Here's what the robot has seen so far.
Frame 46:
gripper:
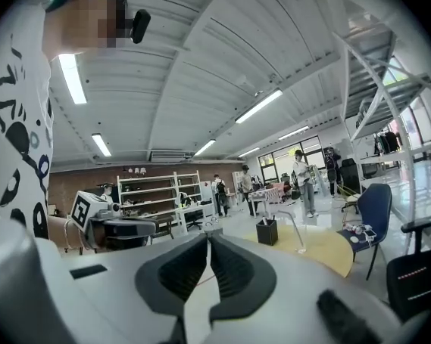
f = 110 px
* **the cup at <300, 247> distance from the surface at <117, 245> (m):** 0.72
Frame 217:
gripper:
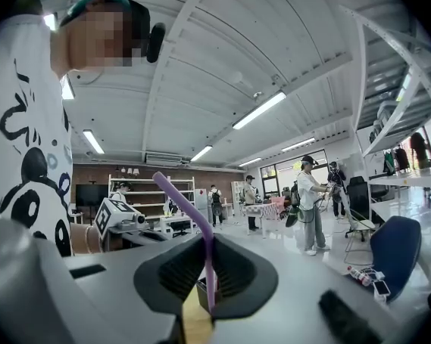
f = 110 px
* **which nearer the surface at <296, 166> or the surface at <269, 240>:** surface at <269, 240>
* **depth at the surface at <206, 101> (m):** 2.16
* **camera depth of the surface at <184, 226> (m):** 3.04
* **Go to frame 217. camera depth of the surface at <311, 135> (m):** 3.69
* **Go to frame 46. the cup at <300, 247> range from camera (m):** 0.44
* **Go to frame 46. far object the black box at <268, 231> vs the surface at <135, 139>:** surface at <135, 139>
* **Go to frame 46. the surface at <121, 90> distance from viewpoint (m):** 1.40
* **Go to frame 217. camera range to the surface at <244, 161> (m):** 5.33
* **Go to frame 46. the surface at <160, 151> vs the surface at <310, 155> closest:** surface at <160, 151>
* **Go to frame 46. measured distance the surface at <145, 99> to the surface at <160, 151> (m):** 2.45
